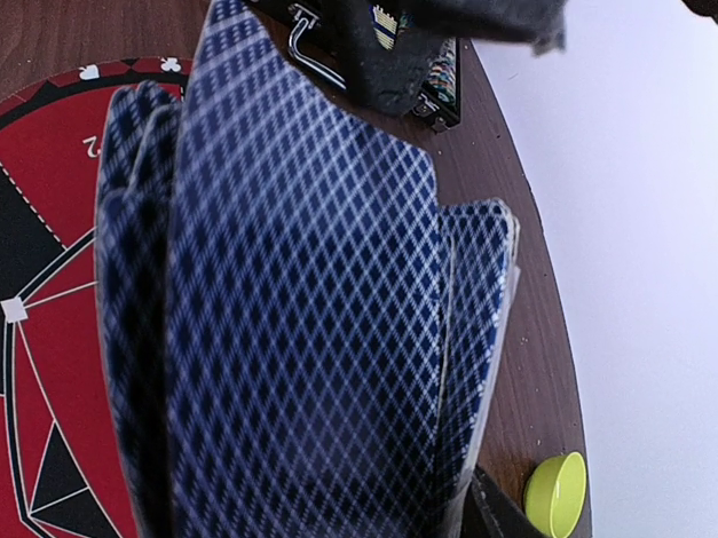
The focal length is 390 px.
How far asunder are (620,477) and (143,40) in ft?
2.751

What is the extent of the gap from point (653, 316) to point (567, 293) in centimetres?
14.1

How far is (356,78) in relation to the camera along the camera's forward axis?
92 millimetres

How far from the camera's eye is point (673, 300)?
1.355 feet

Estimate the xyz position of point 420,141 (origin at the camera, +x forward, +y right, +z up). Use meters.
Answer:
(0.386, 0.064, 0.132)

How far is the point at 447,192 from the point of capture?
1.299ft

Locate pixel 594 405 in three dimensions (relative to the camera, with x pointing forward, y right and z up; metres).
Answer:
(0.521, 0.379, -0.221)

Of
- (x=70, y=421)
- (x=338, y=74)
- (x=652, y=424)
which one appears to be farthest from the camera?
(x=652, y=424)

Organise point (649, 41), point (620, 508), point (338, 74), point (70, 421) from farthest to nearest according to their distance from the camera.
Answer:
1. point (620, 508)
2. point (649, 41)
3. point (338, 74)
4. point (70, 421)

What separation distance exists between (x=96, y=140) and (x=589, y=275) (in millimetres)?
597

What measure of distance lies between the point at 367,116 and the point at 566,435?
50.8 centimetres

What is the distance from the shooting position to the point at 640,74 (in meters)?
0.385

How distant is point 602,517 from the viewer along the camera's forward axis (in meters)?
0.513

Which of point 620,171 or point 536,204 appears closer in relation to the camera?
point 620,171

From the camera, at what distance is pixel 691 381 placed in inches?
15.74

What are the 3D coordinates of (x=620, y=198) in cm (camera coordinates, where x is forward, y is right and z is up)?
(45.2, 36.3, 9.8)

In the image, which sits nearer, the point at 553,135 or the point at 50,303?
the point at 50,303

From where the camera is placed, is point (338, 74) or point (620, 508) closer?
point (338, 74)

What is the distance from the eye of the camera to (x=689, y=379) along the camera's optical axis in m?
0.401

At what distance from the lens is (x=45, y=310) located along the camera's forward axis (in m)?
0.158

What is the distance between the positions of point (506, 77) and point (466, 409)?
60.8 centimetres

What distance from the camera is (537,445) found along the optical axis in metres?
0.422

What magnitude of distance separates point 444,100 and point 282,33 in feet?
0.586
